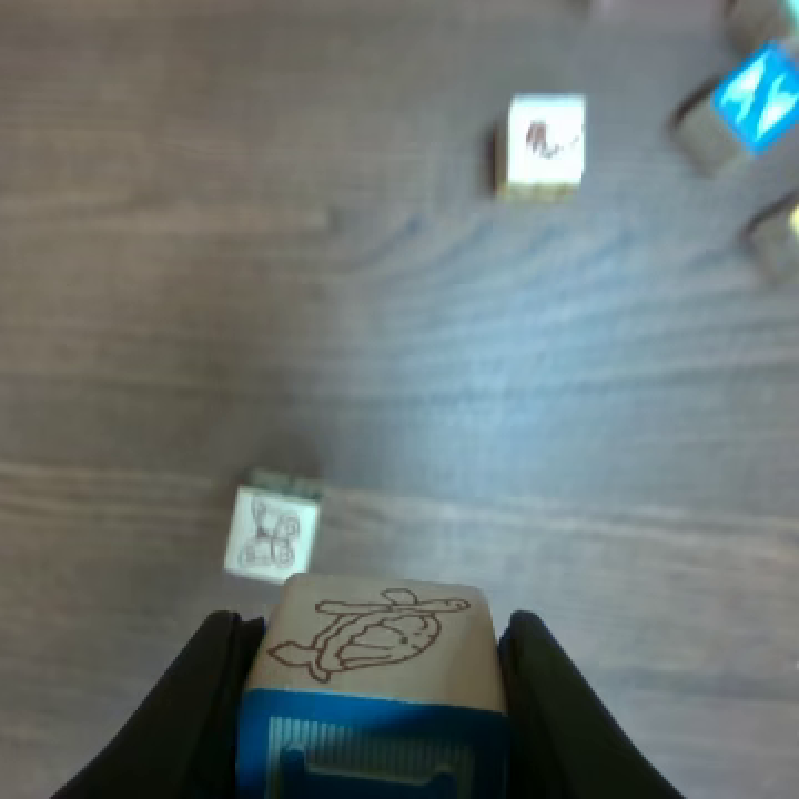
State which way the butterfly cube near [737, 120] must move sideways for it to be horizontally centred in the photo.
(1) left (2) right
Answer: 1
Is the butterfly cube near [737, 120] thinner than 1 centimeter across?
(1) Yes (2) No
Answer: 2
